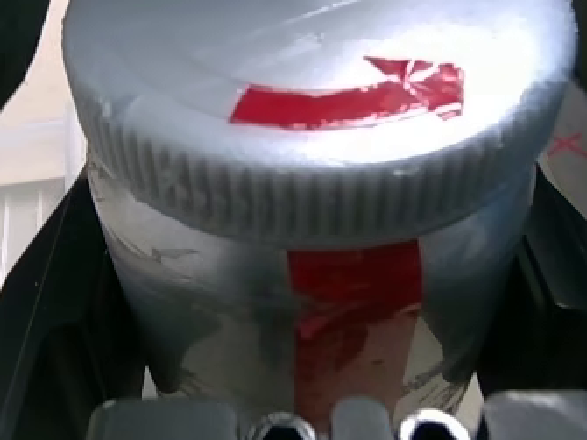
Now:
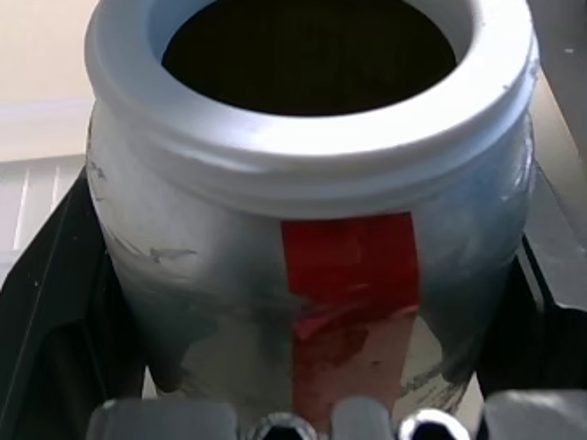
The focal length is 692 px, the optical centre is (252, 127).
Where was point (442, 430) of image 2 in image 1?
on the gripper
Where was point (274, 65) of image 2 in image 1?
moved
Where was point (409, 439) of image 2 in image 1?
on the gripper
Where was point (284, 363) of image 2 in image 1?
on the gripper
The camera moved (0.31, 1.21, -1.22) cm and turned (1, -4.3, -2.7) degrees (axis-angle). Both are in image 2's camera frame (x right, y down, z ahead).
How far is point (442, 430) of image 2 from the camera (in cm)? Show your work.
In image 1: it moves with the camera, so can't triangulate
Depth: about 6.7 cm
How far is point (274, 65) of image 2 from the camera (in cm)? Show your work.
In image 1: it moved, so can't triangulate
Depth: about 11.4 cm
